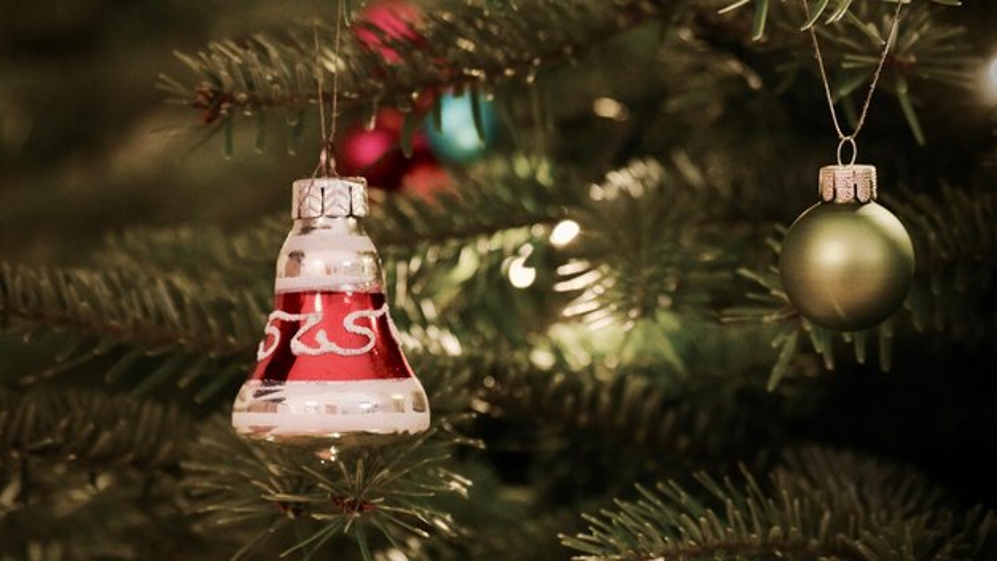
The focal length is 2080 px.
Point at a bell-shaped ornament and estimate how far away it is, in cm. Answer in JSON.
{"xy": [328, 333], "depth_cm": 50.6}
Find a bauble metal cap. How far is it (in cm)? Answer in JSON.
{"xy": [328, 198], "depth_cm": 51.3}
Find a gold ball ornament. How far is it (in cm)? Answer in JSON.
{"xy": [848, 255], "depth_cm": 49.7}
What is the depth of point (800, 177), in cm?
62.0
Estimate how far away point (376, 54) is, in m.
0.555
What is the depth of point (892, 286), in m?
0.499
